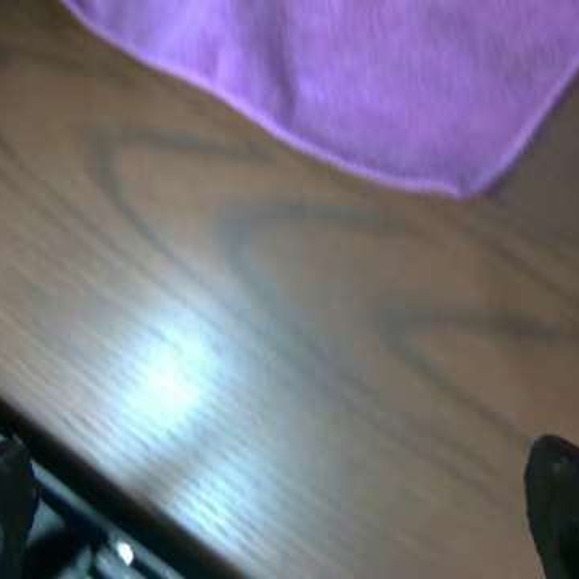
In gripper coordinates, how is the cloth seen at <407, 89> offset from the fingertips? (in inches) 2.5 inches to the right; 2.1 inches up; 7.8 inches forward.
